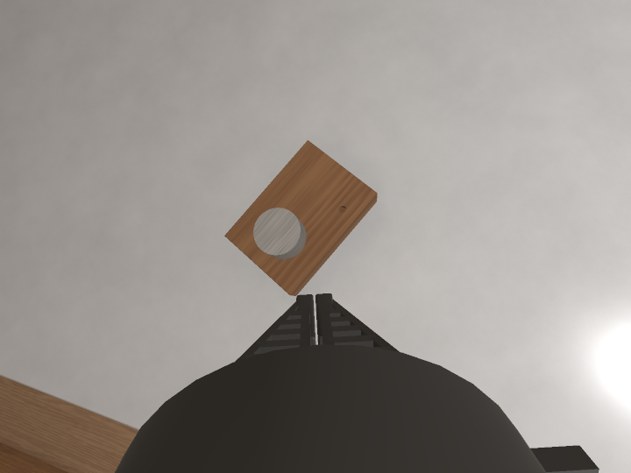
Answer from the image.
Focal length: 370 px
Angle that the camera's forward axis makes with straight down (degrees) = 14
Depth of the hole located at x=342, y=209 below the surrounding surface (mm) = 5
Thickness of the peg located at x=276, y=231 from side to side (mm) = 40
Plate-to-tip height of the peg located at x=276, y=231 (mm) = 27
